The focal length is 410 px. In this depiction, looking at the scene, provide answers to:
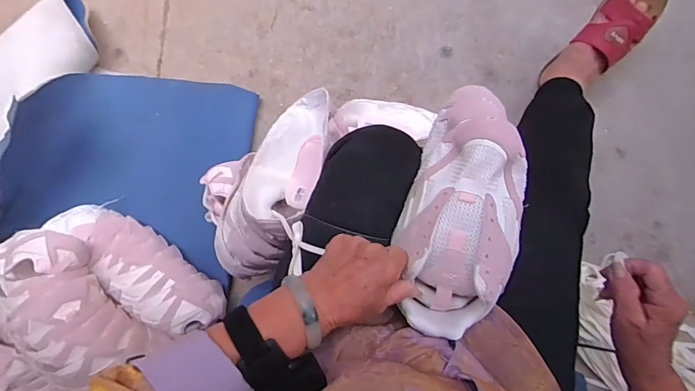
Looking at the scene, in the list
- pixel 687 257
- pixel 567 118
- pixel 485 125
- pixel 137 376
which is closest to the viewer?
pixel 137 376

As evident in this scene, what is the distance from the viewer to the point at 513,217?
0.416 m

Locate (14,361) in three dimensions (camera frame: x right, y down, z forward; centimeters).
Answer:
(-64.9, 32.4, 80.4)

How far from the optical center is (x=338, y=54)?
34.84 inches

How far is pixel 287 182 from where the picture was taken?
2.140 ft

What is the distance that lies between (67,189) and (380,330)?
85.4 centimetres

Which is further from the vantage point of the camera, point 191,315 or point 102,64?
point 102,64

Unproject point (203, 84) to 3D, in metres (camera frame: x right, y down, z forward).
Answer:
(-0.318, -0.244, 0.909)

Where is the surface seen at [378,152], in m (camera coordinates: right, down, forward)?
(0.035, -0.050, 0.478)

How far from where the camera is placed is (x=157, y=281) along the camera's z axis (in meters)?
0.790

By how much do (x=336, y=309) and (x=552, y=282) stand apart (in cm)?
26.6

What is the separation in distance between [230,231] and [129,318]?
32.1 cm

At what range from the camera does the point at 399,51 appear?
0.860 metres

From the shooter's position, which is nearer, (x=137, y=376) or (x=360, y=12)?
(x=137, y=376)

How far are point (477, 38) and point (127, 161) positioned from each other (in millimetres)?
821

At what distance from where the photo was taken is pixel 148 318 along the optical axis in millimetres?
780

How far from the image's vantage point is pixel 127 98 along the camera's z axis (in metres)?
0.912

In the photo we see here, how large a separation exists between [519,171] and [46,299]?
2.509 feet

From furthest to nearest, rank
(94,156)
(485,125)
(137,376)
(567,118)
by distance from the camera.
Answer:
1. (94,156)
2. (567,118)
3. (485,125)
4. (137,376)

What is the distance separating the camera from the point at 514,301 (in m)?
0.481

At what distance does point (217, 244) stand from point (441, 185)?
41.6 cm

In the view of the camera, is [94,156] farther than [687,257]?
Yes

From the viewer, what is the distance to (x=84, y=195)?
947mm
